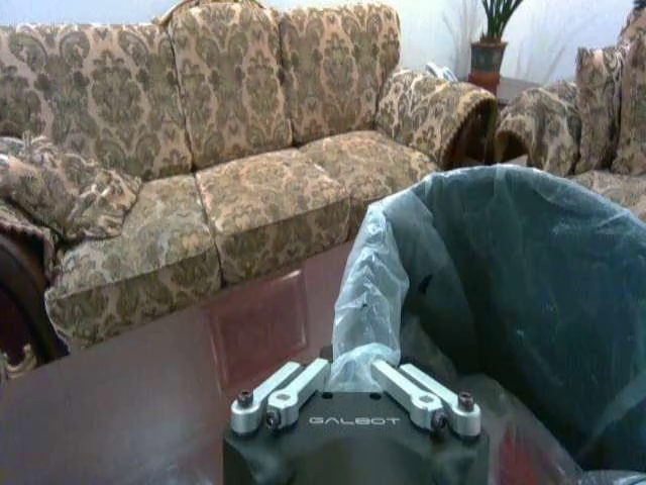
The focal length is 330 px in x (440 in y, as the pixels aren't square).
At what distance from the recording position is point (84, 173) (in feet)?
4.116

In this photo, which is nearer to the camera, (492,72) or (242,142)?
(242,142)

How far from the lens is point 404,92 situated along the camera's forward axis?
1.871 meters

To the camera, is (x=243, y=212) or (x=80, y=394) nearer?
(x=80, y=394)

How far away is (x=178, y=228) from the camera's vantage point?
1.224 metres

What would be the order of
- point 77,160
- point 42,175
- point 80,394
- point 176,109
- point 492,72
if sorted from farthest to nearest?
point 492,72 > point 176,109 > point 77,160 > point 42,175 > point 80,394

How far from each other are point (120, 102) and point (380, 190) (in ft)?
3.931

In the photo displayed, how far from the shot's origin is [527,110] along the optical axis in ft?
4.930

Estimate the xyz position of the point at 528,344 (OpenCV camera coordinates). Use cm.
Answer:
(18.7, 6.9, 30.2)

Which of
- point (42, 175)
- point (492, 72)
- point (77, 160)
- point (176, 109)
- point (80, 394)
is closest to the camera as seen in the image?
point (80, 394)

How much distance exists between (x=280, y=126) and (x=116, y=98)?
0.759 m

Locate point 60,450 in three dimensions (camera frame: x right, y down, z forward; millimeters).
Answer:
(-477, 274, 579)

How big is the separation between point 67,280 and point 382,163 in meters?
1.291

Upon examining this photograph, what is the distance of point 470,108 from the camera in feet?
5.120

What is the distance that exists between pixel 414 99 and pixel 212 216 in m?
1.184

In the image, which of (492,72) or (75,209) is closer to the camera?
(75,209)

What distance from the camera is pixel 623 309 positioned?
0.241 meters

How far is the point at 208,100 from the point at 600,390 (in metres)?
1.697

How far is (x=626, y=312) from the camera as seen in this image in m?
0.242

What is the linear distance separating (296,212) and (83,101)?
3.270 ft

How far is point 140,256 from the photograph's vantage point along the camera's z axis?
1131mm

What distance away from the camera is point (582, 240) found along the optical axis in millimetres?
256

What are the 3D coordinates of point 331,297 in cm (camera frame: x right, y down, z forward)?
(1.1, 10.1, 85.2)
